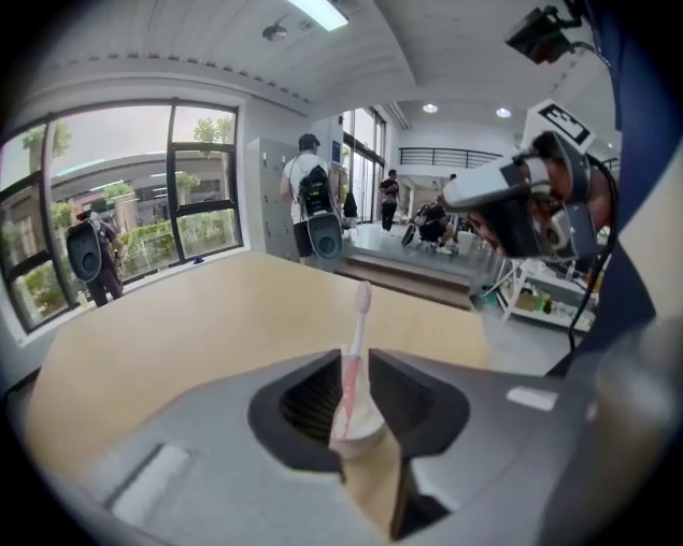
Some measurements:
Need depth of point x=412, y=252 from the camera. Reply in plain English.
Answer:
8.3 ft or so.
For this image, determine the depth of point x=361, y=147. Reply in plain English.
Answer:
I'd say 13.0 ft.
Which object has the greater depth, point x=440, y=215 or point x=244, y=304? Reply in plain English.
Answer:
The more distant is point x=440, y=215.
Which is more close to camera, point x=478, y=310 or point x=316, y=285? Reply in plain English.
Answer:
That would be point x=316, y=285.
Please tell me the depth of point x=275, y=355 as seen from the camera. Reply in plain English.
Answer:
About 0.8 ft from the camera.
